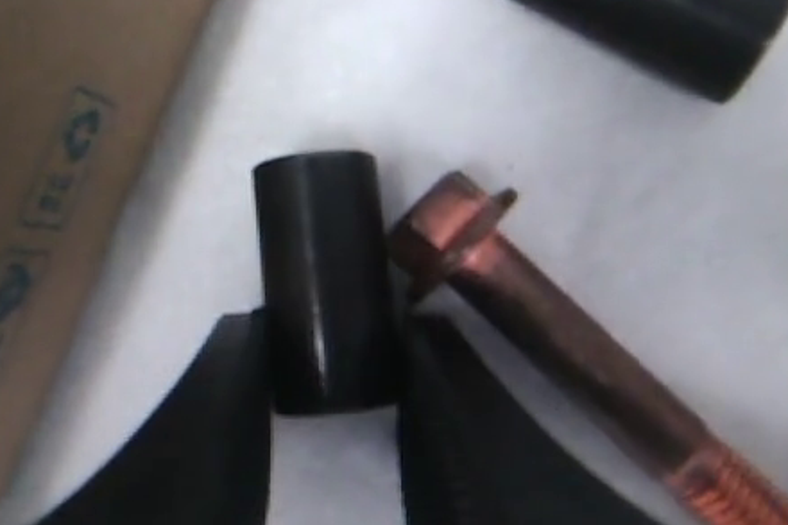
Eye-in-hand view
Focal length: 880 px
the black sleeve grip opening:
0.016 meters
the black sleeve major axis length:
0.031 meters
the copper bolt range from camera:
0.104 meters
